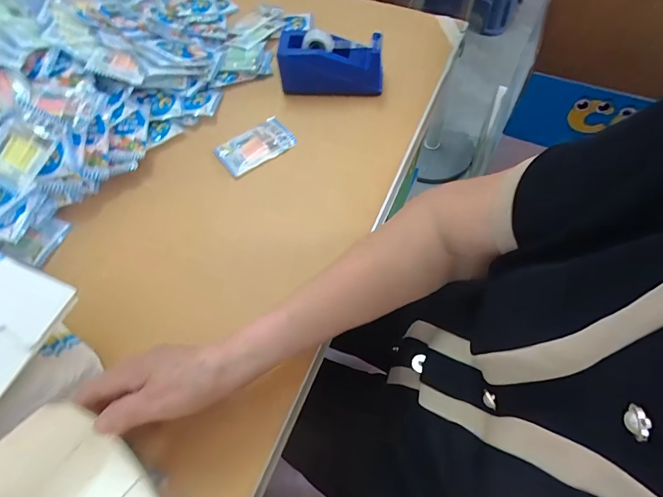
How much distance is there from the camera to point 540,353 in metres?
0.24

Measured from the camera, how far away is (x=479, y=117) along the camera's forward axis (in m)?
1.37

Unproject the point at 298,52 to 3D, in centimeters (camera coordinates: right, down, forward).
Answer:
(-4.5, -27.1, 52.5)

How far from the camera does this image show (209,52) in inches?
24.04

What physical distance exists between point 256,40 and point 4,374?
56.1 centimetres

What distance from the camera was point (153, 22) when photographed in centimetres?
60.8

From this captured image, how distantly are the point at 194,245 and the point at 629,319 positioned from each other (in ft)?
1.40

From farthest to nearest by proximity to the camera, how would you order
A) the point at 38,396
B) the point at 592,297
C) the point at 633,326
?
1. the point at 38,396
2. the point at 592,297
3. the point at 633,326

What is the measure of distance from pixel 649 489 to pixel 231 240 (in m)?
0.42

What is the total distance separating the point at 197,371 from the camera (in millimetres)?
301

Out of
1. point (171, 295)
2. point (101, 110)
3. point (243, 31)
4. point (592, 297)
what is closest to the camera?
point (592, 297)

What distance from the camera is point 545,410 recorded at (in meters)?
0.24

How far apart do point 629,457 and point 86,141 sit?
58.6 centimetres

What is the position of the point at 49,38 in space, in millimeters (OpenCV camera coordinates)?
(-371, -275, 498)

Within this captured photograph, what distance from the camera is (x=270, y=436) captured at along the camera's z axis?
1.313ft

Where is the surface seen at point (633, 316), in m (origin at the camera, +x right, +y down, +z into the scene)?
(0.158, 0.036, 0.199)

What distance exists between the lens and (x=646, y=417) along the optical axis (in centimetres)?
18.2

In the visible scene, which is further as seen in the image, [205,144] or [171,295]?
[205,144]

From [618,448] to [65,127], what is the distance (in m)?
0.59

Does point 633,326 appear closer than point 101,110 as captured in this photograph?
Yes

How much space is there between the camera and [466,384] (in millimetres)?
348

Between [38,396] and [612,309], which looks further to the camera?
[38,396]

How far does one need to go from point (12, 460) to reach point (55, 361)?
84mm
